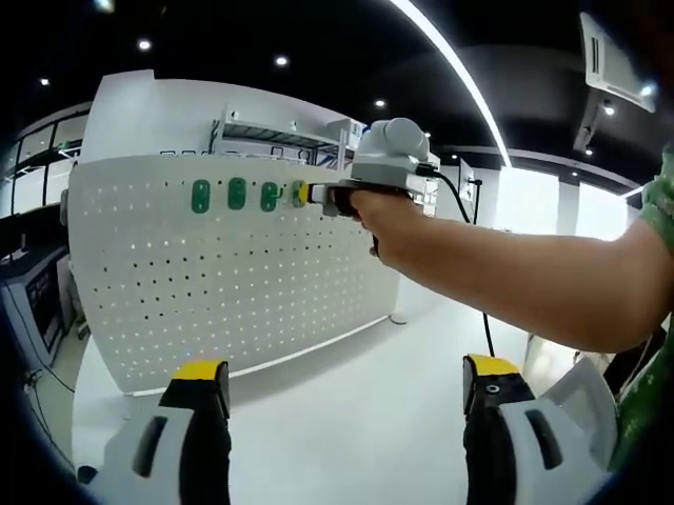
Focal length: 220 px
Taking depth into account, the surface at [263, 424] and the surface at [228, 289] are 216 mm apart.
Comparing the surface at [299, 303] with the surface at [263, 424], the object at greater depth is the surface at [299, 303].
The surface at [245, 433] is at a depth of 225 mm.
The distance from the camera to the surface at [172, 263] is 237 mm.
From the lens, the surface at [235, 379] is about 330 mm away.
